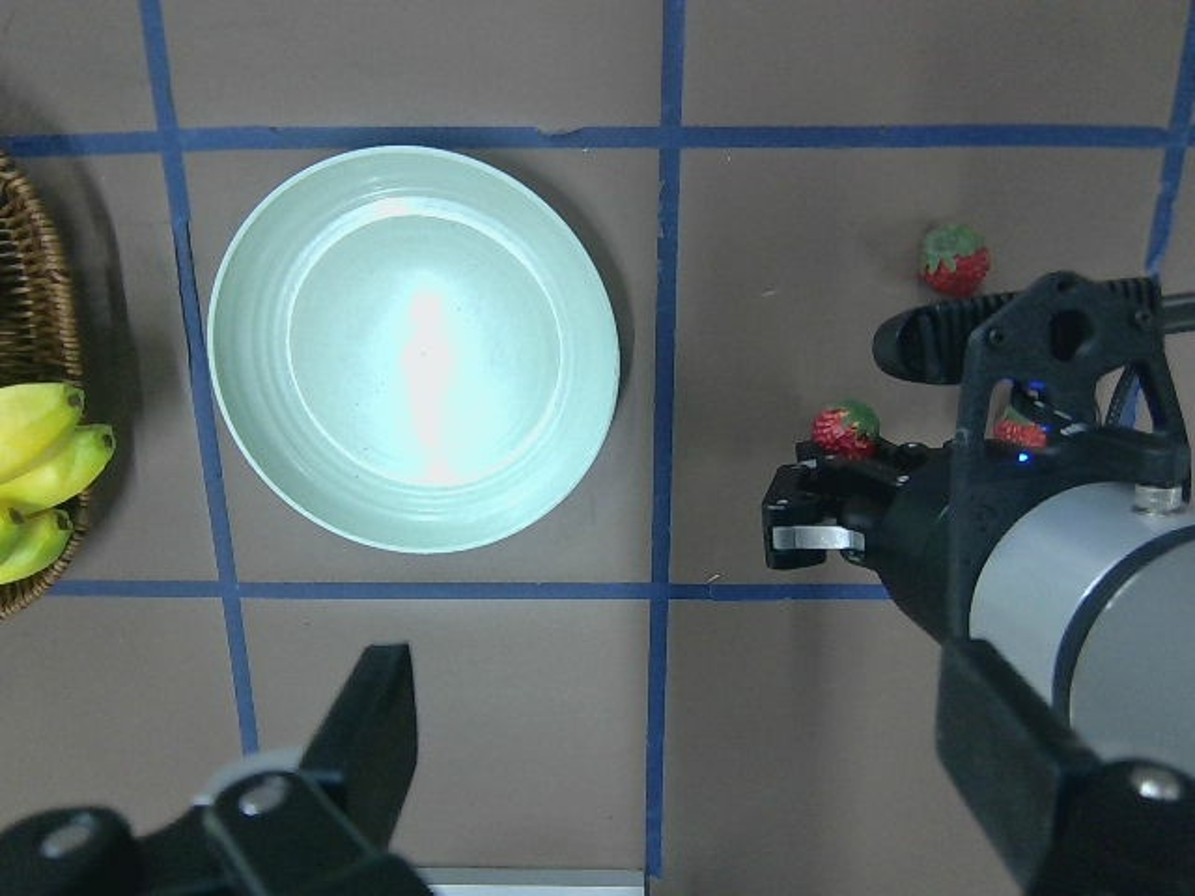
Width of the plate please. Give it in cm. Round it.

20 centimeters.

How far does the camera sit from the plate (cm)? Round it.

44 centimeters.

